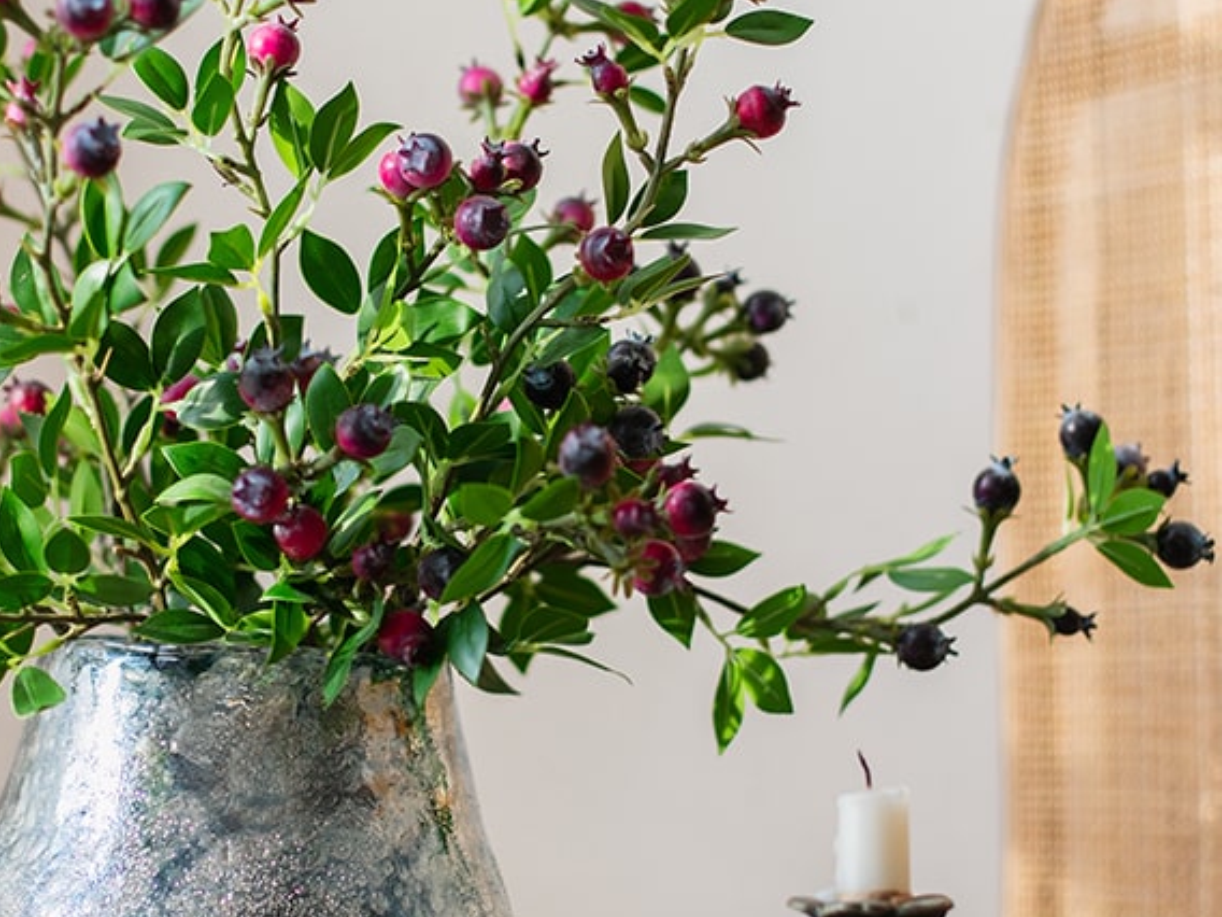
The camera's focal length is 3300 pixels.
Does a 4 centimeters opening suffice to grasp the white pillar candle across its width? Write 1 for yes and 0 for no.
1
